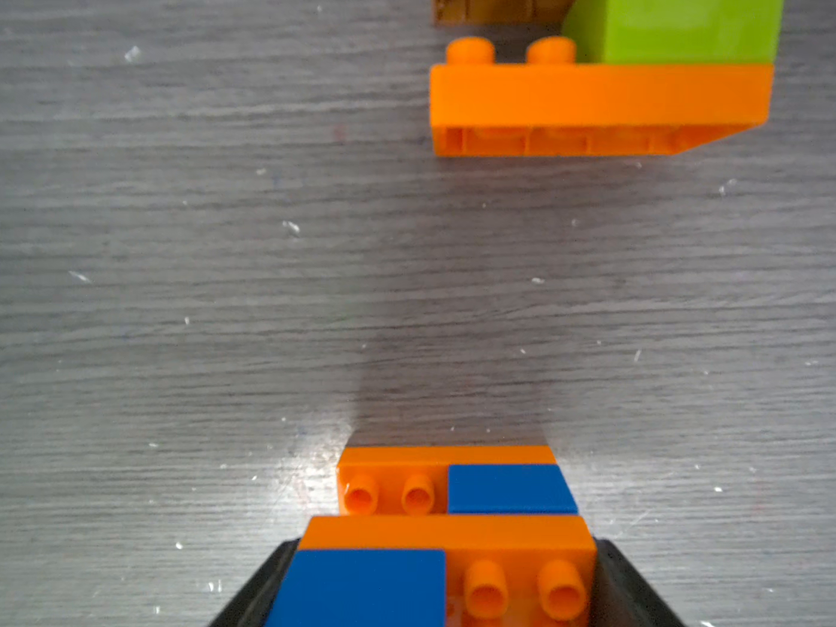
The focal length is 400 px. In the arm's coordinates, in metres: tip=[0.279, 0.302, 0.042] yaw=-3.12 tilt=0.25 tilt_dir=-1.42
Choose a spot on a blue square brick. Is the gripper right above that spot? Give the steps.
Blue square brick: pixel (352, 595)
Where the gripper would land: (458, 559)
Gap right in the image: about -0.020 m
Gap up in the image: about 0.008 m, ignoring height (the point only appears below the landing spot because of the viewpoint)
Image right, in the arm's axes = (cos(yaw), sin(yaw)) = (cos(-3.12), sin(-3.12)) = (-1.000, -0.022)
Image up, in the arm's axes = (-sin(yaw), cos(yaw)) = (0.022, -1.000)
Move = gap right * image right + gap up * image up = -0.020 * (-1.000, -0.022) + 0.008 * (0.022, -1.000) = (0.020, -0.008) m
Goal = tip + move = (0.279, 0.302) + (0.020, -0.008) = (0.299, 0.294) m
Length of the move = sqrt(0.020^2 + (-0.008)^2) = 0.022 m
Lined up (within 0.02 m)? 0.022 >= 0.02, so no
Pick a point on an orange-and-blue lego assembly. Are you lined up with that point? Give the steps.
Orange-and-blue lego assembly: pixel (459, 583)
Where the gripper would land: (458, 559)
Gap right in the image: about 0.000 m
Gap up in the image: about 0.003 m
Image right, in the arm's axes = (cos(yaw), sin(yaw)) = (cos(-3.12), sin(-3.12)) = (-1.000, -0.022)
Image up, in the arm's axes = (-sin(yaw), cos(yaw)) = (0.022, -1.000)
Move = gap right * image right + gap up * image up = 0.000 * (-1.000, -0.022) + 0.003 * (0.022, -1.000) = (0.000, -0.003) m
Goal = tip + move = (0.279, 0.302) + (0.000, -0.003) = (0.279, 0.299) m
Length of the move = sqrt(0.000^2 + (-0.003)^2) = 0.003 m
Lined up (within 0.02 m)? 0.003 < 0.02, so yes
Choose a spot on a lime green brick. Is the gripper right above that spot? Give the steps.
Lime green brick: pixel (643, 15)
Where the gripper would land: (458, 559)
Gap right in the image: about 0.032 m
Gap up in the image: about 0.105 m
Image right, in the arm's axes = (cos(yaw), sin(yaw)) = (cos(-3.12), sin(-3.12)) = (-1.000, -0.022)
Image up, in the arm's axes = (-sin(yaw), cos(yaw)) = (0.022, -1.000)
Move = gap right * image right + gap up * image up = 0.032 * (-1.000, -0.022) + 0.105 * (0.022, -1.000) = (-0.030, -0.106) m
Goal = tip + move = (0.279, 0.302) + (-0.030, -0.106) = (0.249, 0.196) m
Length of the move = sqrt((-0.030)^2 + (-0.106)^2) = 0.110 m
Lined up (within 0.02 m)? 0.110 >= 0.02, so no
